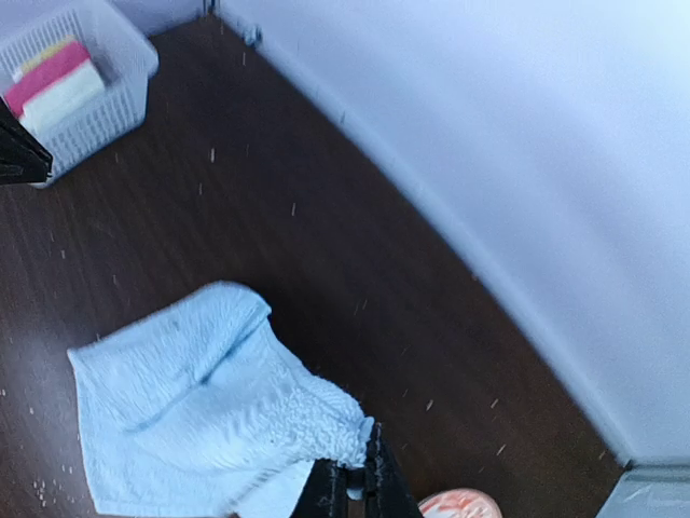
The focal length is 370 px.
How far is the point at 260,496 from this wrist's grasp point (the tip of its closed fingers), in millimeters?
255

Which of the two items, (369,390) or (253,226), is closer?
(369,390)

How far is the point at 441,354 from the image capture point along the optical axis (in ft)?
1.341

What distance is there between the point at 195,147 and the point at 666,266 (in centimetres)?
57.7

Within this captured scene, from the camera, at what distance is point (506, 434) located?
0.382m

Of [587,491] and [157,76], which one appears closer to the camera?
[587,491]

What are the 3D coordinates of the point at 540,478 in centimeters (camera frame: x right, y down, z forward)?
(24.3, 28.4, 36.5)

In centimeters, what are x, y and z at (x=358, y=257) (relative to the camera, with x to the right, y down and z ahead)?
(1.0, 0.1, 43.7)

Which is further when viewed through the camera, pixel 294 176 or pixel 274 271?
pixel 294 176

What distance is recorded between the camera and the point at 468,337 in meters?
0.424

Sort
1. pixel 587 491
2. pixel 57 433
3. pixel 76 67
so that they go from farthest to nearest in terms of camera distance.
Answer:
pixel 76 67
pixel 587 491
pixel 57 433

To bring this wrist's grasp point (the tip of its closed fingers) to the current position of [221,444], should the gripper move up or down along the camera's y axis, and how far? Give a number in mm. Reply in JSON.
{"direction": "down", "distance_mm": 105}

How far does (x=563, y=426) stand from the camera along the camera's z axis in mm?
399

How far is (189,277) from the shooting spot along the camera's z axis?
1.263 feet

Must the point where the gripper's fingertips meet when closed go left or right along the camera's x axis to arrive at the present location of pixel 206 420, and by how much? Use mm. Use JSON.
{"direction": "left", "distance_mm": 127}

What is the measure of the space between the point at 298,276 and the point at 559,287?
0.317 m

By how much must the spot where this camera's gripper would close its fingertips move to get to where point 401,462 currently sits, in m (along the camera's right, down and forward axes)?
(0.054, 0.168, 0.259)

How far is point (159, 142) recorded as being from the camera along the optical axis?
17.52 inches

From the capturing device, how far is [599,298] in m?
0.354

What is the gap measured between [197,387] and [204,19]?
65.9 centimetres

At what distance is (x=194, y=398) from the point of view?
0.295 m

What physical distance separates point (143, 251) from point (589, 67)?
1.634 ft

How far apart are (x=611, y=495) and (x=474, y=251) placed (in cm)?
44.0

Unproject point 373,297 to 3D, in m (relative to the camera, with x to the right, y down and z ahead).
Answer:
(0.027, 0.047, 0.420)

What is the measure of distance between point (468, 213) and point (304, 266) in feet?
0.727

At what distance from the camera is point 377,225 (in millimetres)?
460

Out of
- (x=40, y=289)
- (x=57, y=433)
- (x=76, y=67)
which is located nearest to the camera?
(x=57, y=433)
